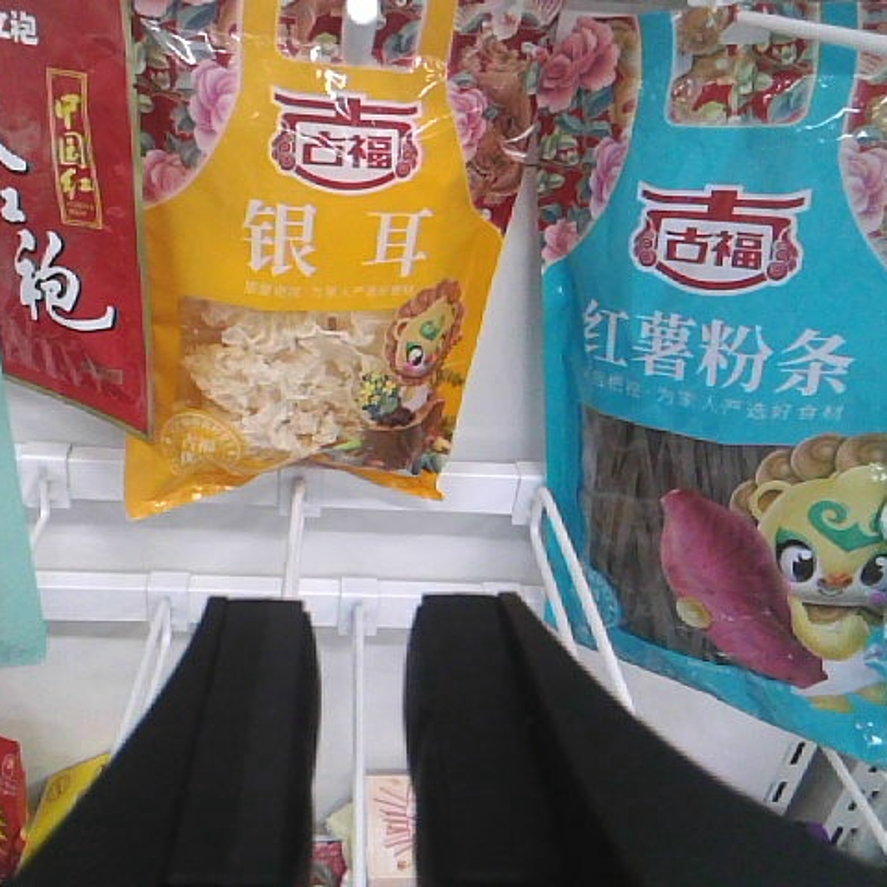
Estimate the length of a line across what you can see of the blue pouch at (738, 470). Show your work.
True span ≈ 33.2 cm
Opposite edges: (738, 48), (738, 706)
Span in the image = 706 - 48 = 658 px
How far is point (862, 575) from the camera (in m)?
0.43
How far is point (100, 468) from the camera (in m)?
0.53
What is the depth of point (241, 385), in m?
0.44
